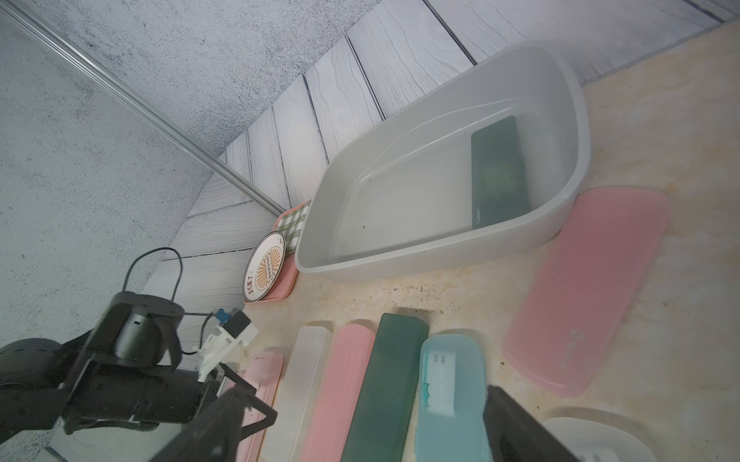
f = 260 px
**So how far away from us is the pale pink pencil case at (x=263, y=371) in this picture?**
Approximately 19.1 in.

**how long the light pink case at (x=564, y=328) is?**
It measures roughly 8.6 in.

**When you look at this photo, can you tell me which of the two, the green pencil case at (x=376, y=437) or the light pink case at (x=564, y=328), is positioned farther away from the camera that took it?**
I think the green pencil case.

